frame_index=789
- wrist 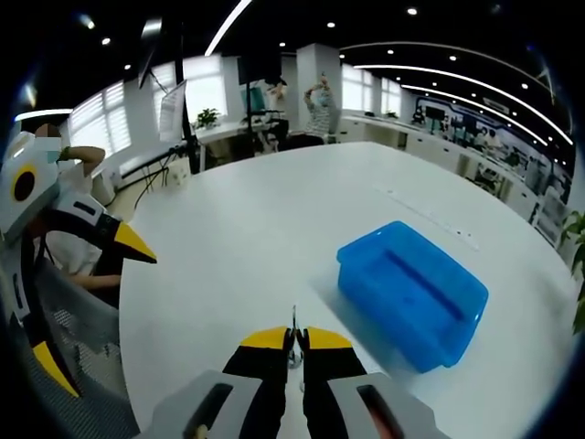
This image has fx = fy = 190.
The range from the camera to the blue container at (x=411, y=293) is 20.6 cm.
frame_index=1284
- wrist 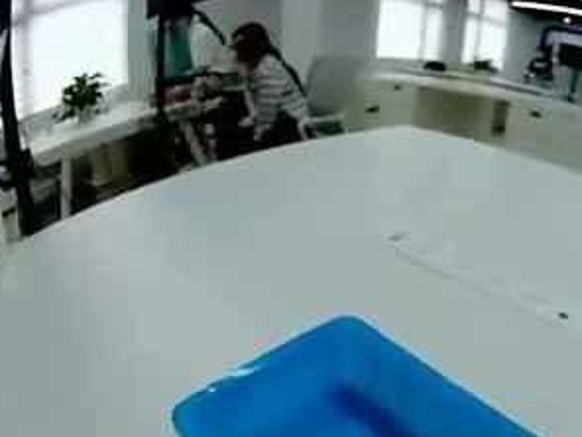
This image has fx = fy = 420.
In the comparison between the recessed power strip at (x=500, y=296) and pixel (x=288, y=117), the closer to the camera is the recessed power strip at (x=500, y=296).
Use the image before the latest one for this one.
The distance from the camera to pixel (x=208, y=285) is 23.0 cm.
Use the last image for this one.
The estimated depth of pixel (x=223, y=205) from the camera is 59.0 cm.
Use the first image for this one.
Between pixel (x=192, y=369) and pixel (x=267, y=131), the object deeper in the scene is pixel (x=267, y=131).
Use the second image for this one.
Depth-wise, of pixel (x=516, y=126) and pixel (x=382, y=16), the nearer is pixel (x=516, y=126).
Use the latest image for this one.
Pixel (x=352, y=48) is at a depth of 405.6 cm.
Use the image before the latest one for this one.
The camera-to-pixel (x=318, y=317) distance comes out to 19.5 cm.
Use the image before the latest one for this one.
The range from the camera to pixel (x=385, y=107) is 436.2 cm.
